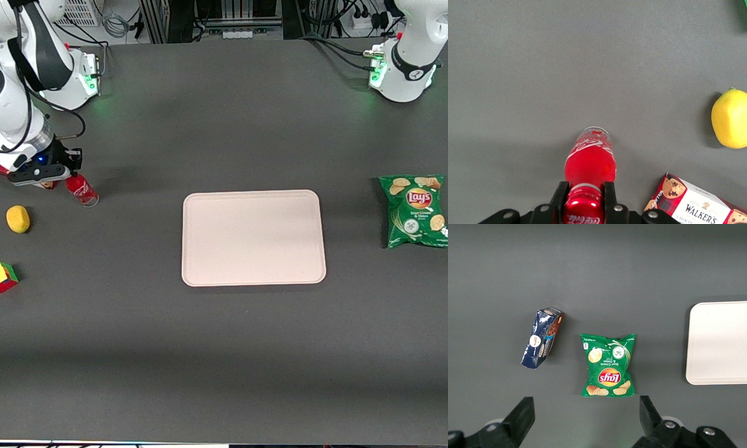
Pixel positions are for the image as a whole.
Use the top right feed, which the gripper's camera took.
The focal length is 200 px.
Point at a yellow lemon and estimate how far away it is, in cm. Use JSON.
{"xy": [735, 118], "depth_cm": 25.6}
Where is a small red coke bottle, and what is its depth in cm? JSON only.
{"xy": [588, 165], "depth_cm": 17.3}
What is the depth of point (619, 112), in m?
0.30
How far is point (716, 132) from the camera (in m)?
0.29
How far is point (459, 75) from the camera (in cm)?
28.2
